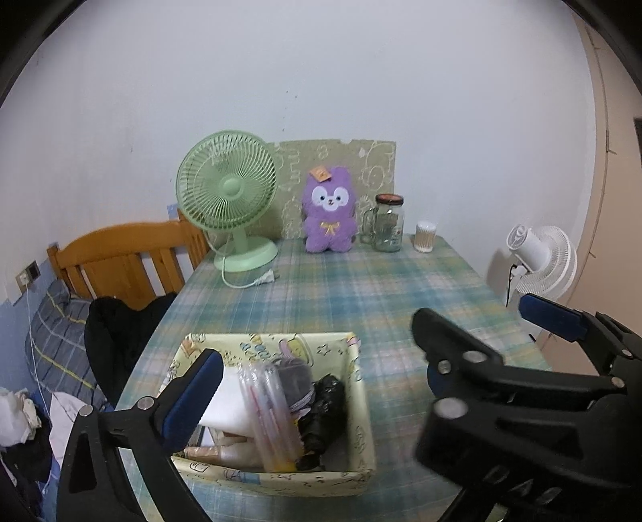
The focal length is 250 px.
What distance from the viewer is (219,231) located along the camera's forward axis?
491 millimetres

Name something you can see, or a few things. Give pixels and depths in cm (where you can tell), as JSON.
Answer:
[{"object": "green desk fan", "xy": [228, 196], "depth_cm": 43.5}, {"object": "purple plush toy", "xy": [329, 211], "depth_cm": 58.6}, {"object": "cotton-swab tub", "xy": [425, 236], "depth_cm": 60.4}, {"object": "glass jar", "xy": [387, 223]}, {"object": "plaid table", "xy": [361, 289], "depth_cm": 49.2}, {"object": "pale yellow fabric box", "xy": [362, 406], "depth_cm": 18.5}]

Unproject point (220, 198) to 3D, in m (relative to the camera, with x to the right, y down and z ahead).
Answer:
(-0.200, -0.160, 0.430)

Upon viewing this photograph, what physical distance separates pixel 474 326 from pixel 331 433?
0.329 metres

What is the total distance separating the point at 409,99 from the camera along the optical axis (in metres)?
0.509

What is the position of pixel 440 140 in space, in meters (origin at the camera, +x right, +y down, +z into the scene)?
(0.339, -0.406, 0.572)

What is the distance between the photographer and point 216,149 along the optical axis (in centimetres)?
39.0

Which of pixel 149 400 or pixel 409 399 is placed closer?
pixel 149 400

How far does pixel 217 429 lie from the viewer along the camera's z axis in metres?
0.192

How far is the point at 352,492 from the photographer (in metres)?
0.146

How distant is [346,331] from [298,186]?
1.429ft

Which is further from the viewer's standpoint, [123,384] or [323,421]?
[123,384]

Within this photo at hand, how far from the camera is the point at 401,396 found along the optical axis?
287 millimetres

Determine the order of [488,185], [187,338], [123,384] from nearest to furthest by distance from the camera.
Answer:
[187,338]
[123,384]
[488,185]

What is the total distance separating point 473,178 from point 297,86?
58.8cm

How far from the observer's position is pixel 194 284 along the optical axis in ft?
1.726

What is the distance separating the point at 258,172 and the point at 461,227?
64.9cm

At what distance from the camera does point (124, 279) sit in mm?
726
